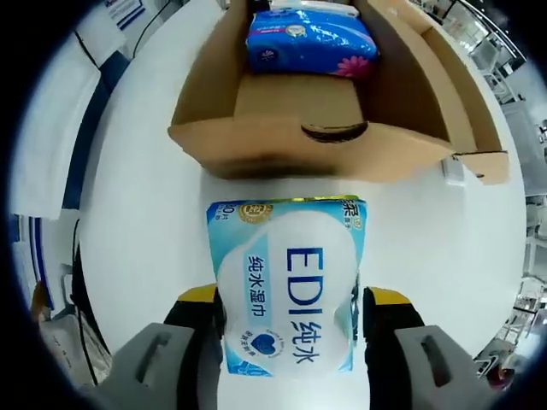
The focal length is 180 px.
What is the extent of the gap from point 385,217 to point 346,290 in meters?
0.106

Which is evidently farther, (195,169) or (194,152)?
(195,169)

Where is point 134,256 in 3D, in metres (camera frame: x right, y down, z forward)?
(-0.178, 0.056, 0.149)

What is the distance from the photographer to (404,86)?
0.315 feet

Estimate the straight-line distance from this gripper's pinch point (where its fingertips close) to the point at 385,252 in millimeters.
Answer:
90

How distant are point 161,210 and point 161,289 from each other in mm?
87

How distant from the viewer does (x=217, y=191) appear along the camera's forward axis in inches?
6.24

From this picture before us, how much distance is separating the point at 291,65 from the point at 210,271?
227mm

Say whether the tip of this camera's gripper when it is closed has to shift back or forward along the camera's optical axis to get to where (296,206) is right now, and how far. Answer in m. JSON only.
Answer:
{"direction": "back", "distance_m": 0.036}

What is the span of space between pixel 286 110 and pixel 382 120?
9.3 cm

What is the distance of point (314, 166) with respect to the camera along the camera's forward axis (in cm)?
12.5

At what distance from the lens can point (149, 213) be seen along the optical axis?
15.5 centimetres

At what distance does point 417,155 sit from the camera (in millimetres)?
82

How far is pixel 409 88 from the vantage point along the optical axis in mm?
91

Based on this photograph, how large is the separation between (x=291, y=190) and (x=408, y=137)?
10.8cm

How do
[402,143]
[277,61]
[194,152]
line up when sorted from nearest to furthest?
1. [402,143]
2. [194,152]
3. [277,61]

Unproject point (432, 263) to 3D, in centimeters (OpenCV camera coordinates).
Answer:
(17.4, 6.5, 15.3)

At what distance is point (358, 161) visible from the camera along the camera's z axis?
4.18 inches

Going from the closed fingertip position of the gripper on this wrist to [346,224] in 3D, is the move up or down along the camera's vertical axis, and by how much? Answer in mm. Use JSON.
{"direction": "up", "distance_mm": 47}

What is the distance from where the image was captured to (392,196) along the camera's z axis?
159 mm

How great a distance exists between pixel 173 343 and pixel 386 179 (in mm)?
186

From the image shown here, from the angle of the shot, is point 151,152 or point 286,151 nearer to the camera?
point 286,151

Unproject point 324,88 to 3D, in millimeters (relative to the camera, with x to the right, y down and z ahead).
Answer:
(42, -133, 163)

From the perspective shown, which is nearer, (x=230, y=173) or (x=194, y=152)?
(x=194, y=152)

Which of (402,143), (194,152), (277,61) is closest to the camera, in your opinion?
(402,143)

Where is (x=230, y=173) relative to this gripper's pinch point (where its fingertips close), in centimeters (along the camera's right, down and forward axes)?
(-5.8, -8.5, 1.6)

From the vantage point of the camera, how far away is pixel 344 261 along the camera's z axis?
8.4cm
